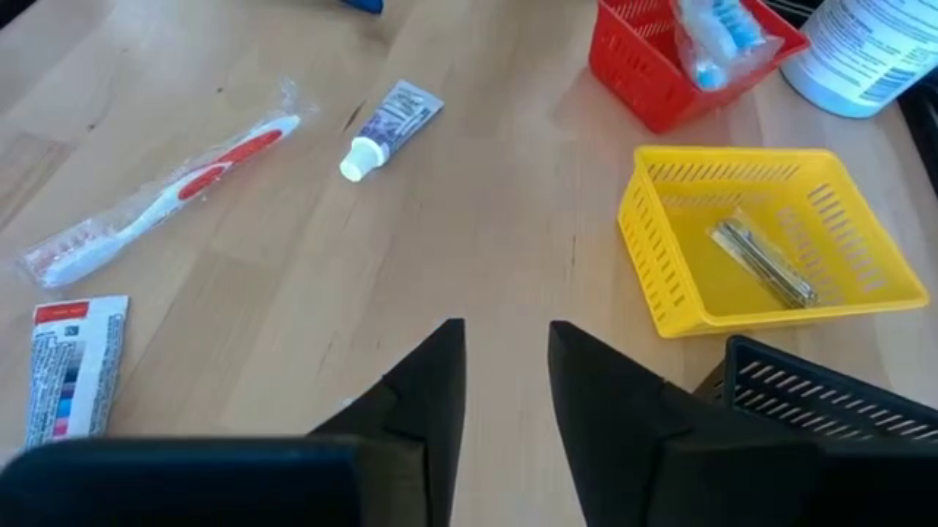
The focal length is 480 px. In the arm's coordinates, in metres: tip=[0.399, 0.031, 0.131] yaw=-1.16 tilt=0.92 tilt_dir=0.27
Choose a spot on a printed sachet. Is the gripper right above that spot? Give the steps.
Printed sachet: pixel (71, 365)
Going straight down, the gripper lands at: (436, 451)
Gap right in the picture ≈ -0.166 m
Gap up in the picture ≈ 0.029 m
Picture right, in the arm's axes = (cos(yaw), sin(yaw)) = (cos(-1.16), sin(-1.16)) = (0.399, -0.917)
Picture up, in the arm's axes = (-sin(yaw), cos(yaw)) = (0.917, 0.399)
Move = gap right × picture right + gap up × picture up = -0.166 × (0.399, -0.917) + 0.029 × (0.917, 0.399) = (-0.040, 0.164) m
Goal = tip + move = (0.399, 0.031) + (-0.040, 0.164) = (0.359, 0.195) m
Distance to move = √((-0.040)² + 0.164²) = 0.169 m
Lined up (within 0.02 m)? 0.169 ≥ 0.02, so no
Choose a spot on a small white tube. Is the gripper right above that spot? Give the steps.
Small white tube: pixel (384, 128)
Going straight down, the gripper lands at: (436, 451)
Gap right in the picture ≈ -0.043 m
Gap up in the picture ≈ 0.190 m
Picture right, in the arm's axes = (cos(yaw), sin(yaw)) = (cos(-1.16), sin(-1.16)) = (0.399, -0.917)
Picture up, in the arm's axes = (-sin(yaw), cos(yaw)) = (0.917, 0.399)
Move = gap right × picture right + gap up × picture up = -0.043 × (0.399, -0.917) + 0.190 × (0.917, 0.399) = (0.157, 0.115) m
Goal = tip + move = (0.399, 0.031) + (0.157, 0.115) = (0.556, 0.146) m
Distance to move = √(0.157² + 0.115²) = 0.195 m
Lined up (within 0.02 m)? 0.195 ≥ 0.02, so no
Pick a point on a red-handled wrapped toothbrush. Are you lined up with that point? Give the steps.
Red-handled wrapped toothbrush: pixel (161, 198)
Going straight down, the gripper lands at: (436, 451)
Gap right in the picture ≈ -0.158 m
Gap up in the picture ≈ 0.123 m
Picture right, in the arm's axes = (cos(yaw), sin(yaw)) = (cos(-1.16), sin(-1.16)) = (0.399, -0.917)
Picture up, in the arm's axes = (-sin(yaw), cos(yaw)) = (0.917, 0.399)
Move = gap right × picture right + gap up × picture up = -0.158 × (0.399, -0.917) + 0.123 × (0.917, 0.399) = (0.050, 0.194) m
Goal = tip + move = (0.399, 0.031) + (0.050, 0.194) = (0.449, 0.225) m
Distance to move = √(0.050² + 0.194²) = 0.200 m
Lined up (within 0.02 m)? 0.200 ≥ 0.02, so no
